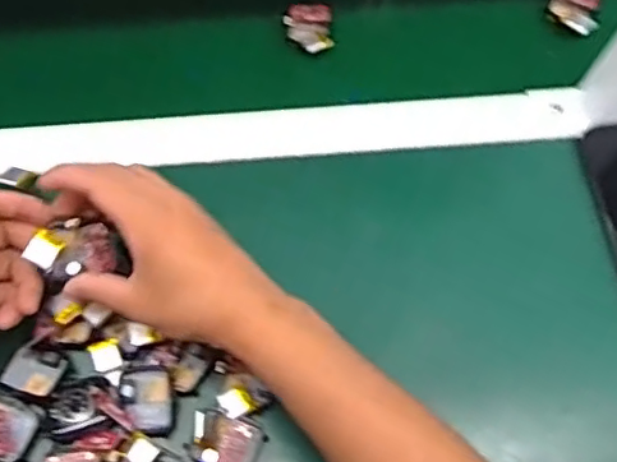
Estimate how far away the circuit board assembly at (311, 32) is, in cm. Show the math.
Edge pixels: (282, 21), (332, 21)
Real span ≈ 4.1 cm
Span in the image = 332 − 282 = 50 px
Focal length ≈ 720 px
Distance = focal length × real span / span in the image = 720 × 4.1 / 50 = 59.0 cm
